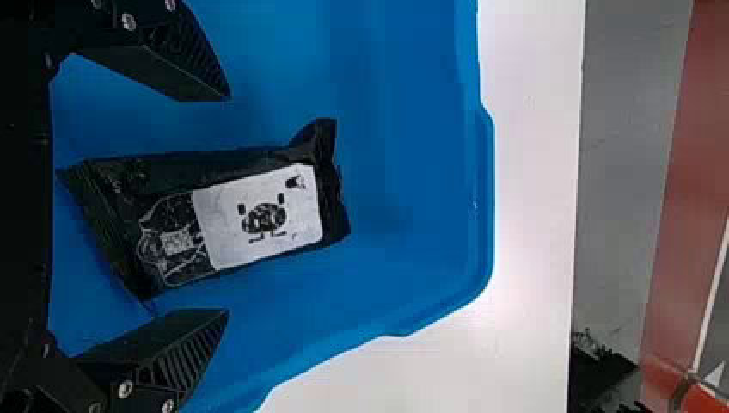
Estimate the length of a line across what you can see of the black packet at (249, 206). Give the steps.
True size ≈ 13.0 cm
Edge pixels: (96, 233), (341, 190)
Size in the image = √((341 - 96)² + (233 - 190)²) = 249 px
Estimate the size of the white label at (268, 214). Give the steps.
True size ≈ 6.3 cm
Edge pixels: (203, 231), (316, 202)
Size in the image = √((316 - 203)² + (231 - 202)²) = 117 px
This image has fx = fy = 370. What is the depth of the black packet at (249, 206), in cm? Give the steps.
Depth = focal length · true size / size in the image = 370 · 13.0 / 249 = 19.3 cm
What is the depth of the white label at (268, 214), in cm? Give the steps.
Depth = focal length · true size / size in the image = 370 · 6.3 / 117 = 19.9 cm
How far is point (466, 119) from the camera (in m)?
0.211
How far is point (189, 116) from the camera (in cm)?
21.2
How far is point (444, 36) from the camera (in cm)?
20.1
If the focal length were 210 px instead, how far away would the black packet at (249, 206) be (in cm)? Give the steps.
Depth = focal length · true size / size in the image = 210 · 13.0 / 249 = 11.0 cm
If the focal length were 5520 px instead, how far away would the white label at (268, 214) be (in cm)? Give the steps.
Depth = focal length · true size / size in the image = 5520 · 6.3 / 117 = 297.2 cm
